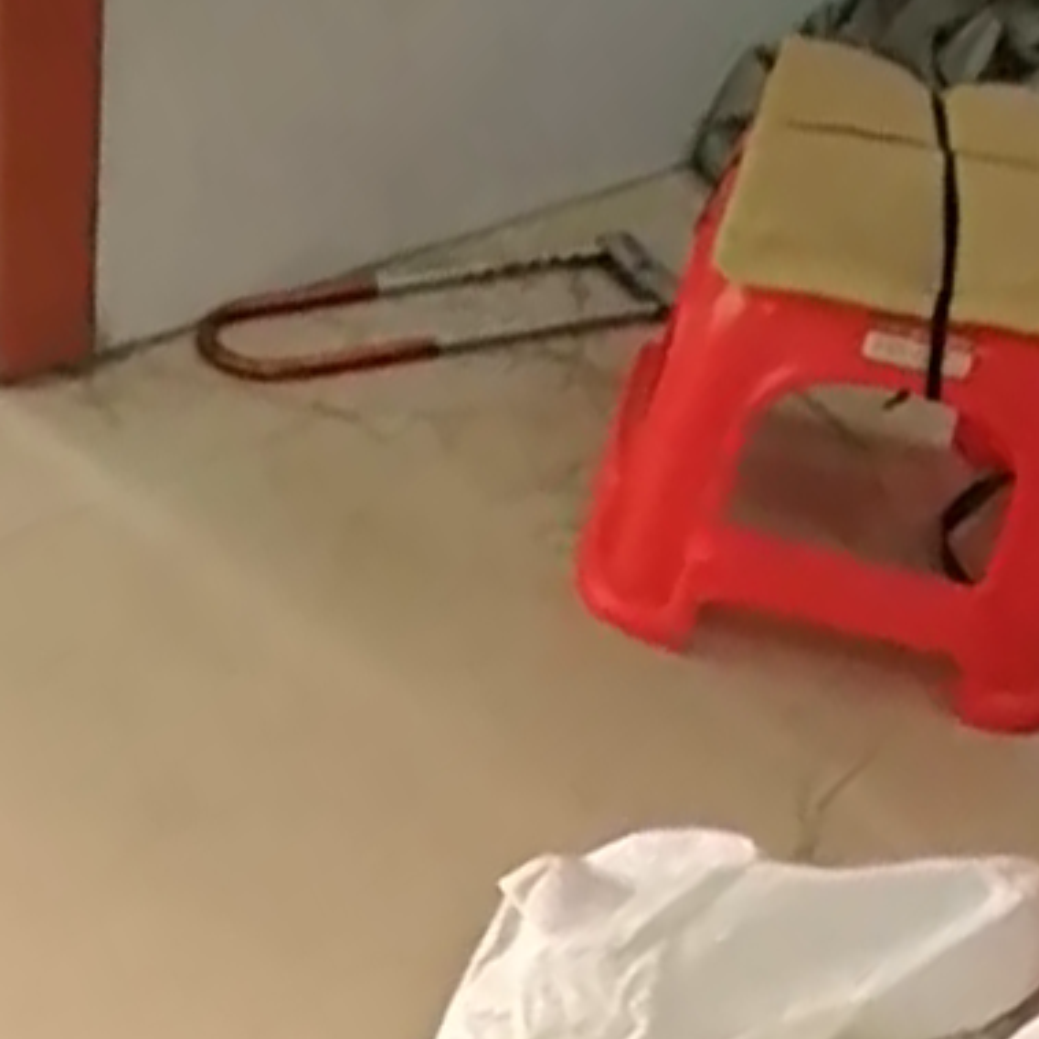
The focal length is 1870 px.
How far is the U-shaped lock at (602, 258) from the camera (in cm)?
142.6
